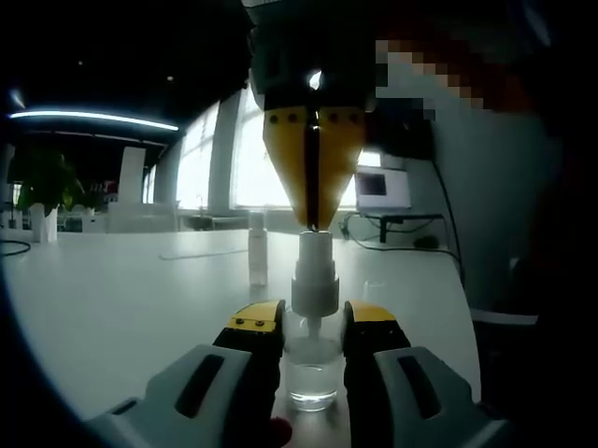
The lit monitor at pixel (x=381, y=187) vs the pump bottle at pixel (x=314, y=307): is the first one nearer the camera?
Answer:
No.
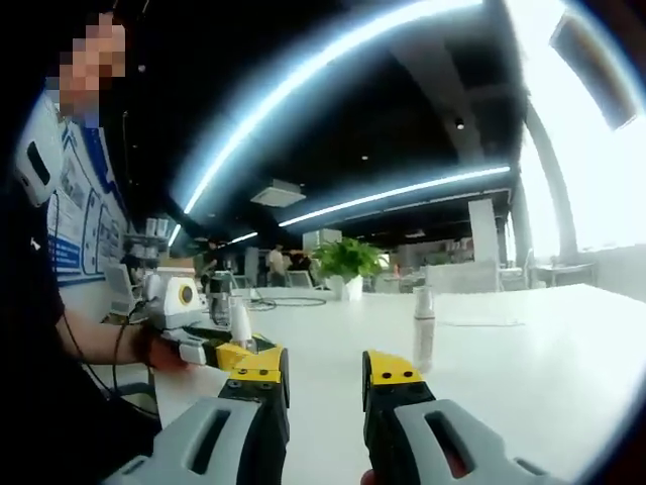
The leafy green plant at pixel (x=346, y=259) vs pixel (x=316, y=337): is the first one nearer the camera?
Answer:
No.
